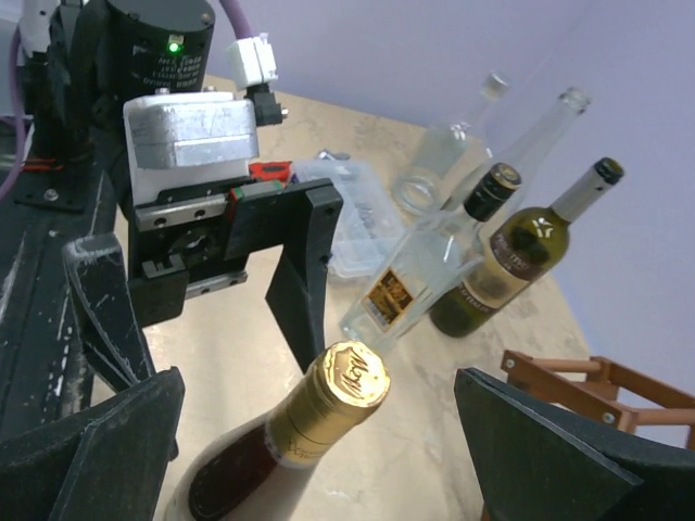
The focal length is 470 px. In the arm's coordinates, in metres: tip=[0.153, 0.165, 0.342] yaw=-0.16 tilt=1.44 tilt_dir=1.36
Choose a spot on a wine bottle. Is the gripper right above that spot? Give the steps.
Wine bottle: pixel (425, 265)
Spot straight below the gripper: (222, 499)
Error right in the image ≈ 0.169 m
Error up in the image ≈ 0.224 m
Image right, in the arm's axes = (cos(yaw), sin(yaw)) = (cos(-0.16), sin(-0.16)) = (0.987, -0.159)
Image up, in the arm's axes = (-sin(yaw), cos(yaw)) = (0.159, 0.987)
Move = error right × image right + error up × image up = 0.169 × (0.987, -0.159) + 0.224 × (0.159, 0.987) = (0.202, 0.194) m
New position = tip + move = (0.153, 0.165) + (0.202, 0.194) = (0.355, 0.359) m
Distance to move = √(0.202² + 0.194²) = 0.280 m
Lined up (within 0.02 m)? 0.280 ≥ 0.02, so no
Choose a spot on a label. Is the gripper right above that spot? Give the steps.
Label: pixel (387, 303)
Spot straight below the gripper: (222, 499)
Error right in the image ≈ 0.162 m
Error up in the image ≈ 0.225 m
Image right, in the arm's axes = (cos(yaw), sin(yaw)) = (cos(-0.16), sin(-0.16)) = (0.987, -0.159)
Image up, in the arm's axes = (-sin(yaw), cos(yaw)) = (0.159, 0.987)
Move = error right × image right + error up × image up = 0.162 × (0.987, -0.159) + 0.225 × (0.159, 0.987) = (0.196, 0.196) m
New position = tip + move = (0.153, 0.165) + (0.196, 0.196) = (0.349, 0.361) m
Distance to move = √(0.196² + 0.196²) = 0.277 m
Lined up (within 0.02 m)? 0.277 ≥ 0.02, so no
